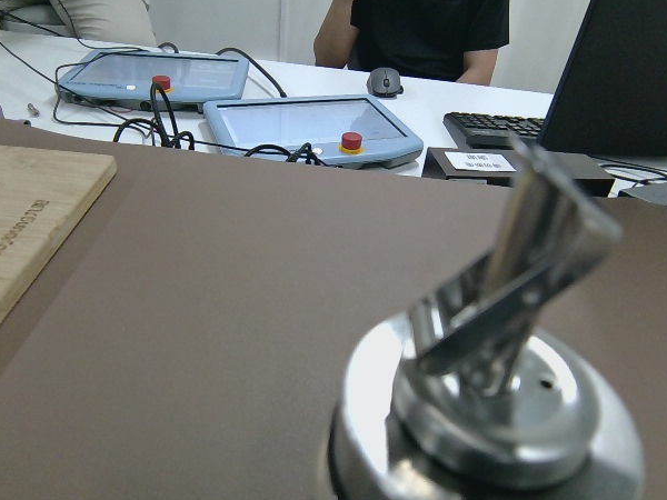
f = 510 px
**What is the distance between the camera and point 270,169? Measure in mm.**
About 500 mm from the camera.

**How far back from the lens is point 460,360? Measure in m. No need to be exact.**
Around 0.14 m.

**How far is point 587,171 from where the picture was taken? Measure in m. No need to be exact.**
It's 0.66 m away.

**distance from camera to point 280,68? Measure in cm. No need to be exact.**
Depth: 109 cm.

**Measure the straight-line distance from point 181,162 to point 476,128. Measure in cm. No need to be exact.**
Best guess: 54 cm.

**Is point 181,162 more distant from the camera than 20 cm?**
yes

